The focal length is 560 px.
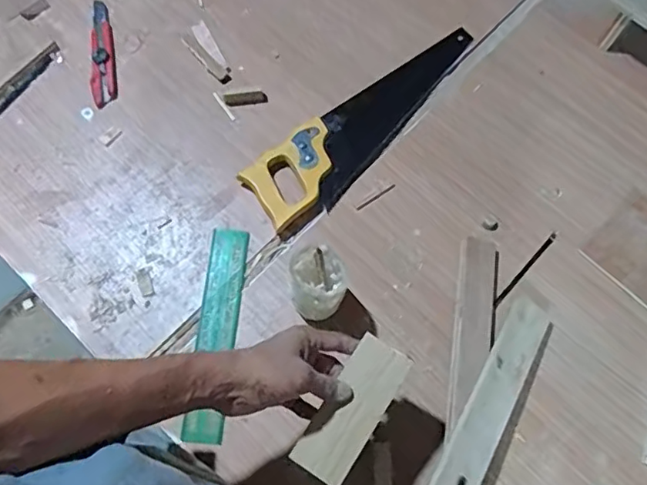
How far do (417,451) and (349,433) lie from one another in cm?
14.2

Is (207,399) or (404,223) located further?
(404,223)

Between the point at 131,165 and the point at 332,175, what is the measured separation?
0.265 meters

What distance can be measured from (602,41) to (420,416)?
1.974ft

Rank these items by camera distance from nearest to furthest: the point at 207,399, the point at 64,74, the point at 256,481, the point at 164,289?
the point at 207,399 → the point at 256,481 → the point at 164,289 → the point at 64,74

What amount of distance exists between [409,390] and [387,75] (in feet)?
1.424

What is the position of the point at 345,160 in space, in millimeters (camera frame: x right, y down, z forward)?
(29, -109, 746)

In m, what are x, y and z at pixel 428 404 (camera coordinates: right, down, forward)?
(0.120, 0.184, 0.637)

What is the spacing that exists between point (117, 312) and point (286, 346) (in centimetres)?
27.9

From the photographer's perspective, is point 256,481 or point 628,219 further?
point 628,219

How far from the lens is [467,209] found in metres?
0.736

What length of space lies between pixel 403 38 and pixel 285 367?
548 mm

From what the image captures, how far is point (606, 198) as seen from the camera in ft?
2.457

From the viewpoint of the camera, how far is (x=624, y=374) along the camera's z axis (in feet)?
2.197

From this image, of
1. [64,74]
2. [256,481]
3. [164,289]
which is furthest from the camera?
[64,74]

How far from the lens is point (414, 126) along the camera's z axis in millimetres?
775

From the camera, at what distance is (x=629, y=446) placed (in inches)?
25.29

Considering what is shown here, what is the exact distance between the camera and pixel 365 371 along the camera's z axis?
535mm

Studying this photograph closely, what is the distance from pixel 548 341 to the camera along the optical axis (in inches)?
26.64

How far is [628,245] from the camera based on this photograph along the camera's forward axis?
0.719 metres

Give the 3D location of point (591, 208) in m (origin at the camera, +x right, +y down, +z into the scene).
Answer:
(0.356, -0.045, 0.744)

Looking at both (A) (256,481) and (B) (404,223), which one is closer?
(A) (256,481)

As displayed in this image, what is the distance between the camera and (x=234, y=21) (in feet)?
2.676
